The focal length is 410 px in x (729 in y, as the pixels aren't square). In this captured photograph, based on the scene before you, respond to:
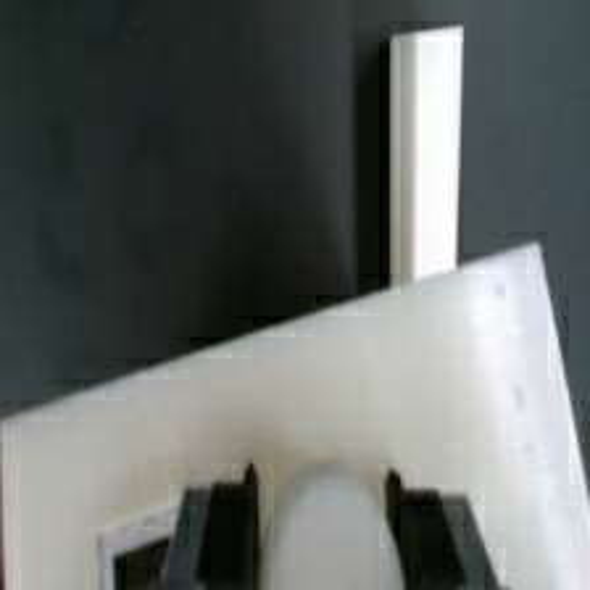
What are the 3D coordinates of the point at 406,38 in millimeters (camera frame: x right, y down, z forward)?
(47, -62, 182)

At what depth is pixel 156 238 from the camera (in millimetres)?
200

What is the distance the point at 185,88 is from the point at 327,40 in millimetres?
67

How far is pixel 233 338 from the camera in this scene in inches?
8.39

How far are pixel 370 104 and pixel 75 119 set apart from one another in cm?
13.6

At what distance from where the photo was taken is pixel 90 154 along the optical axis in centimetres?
18.9

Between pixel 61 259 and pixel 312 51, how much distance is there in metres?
0.129

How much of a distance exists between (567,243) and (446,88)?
11.0cm

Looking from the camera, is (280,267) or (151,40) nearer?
(151,40)

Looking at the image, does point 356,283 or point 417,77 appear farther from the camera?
point 356,283

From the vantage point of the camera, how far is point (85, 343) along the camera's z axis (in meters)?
0.203

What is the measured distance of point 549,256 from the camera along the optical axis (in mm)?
233

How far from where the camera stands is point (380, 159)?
210mm

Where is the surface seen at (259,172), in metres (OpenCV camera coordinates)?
(-0.019, -0.032, 0.202)

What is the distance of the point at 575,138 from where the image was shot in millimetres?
224

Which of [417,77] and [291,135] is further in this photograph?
[291,135]

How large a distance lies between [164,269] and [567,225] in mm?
217

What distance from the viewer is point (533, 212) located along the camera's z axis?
227mm

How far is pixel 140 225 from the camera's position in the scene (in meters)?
0.198

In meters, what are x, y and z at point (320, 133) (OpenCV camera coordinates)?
(0.010, -0.043, 0.203)

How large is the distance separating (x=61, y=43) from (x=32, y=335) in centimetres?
7.8
